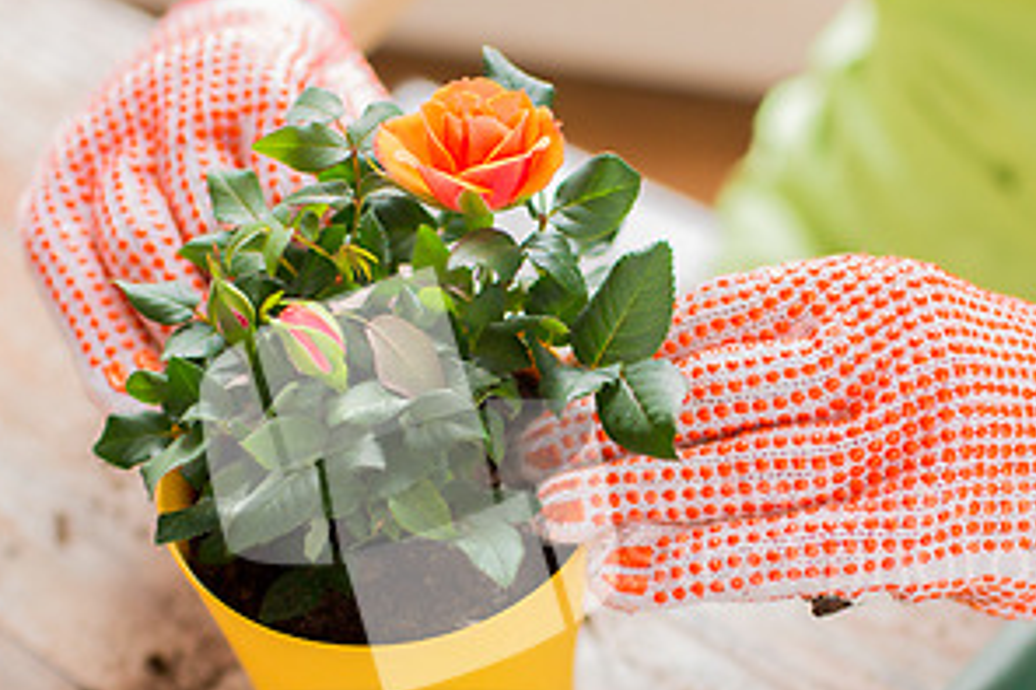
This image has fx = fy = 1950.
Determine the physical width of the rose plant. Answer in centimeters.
about 14.6 centimeters
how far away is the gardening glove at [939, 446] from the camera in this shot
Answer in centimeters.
about 53.2 centimeters
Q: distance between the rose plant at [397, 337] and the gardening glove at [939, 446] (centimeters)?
about 15.4 centimeters
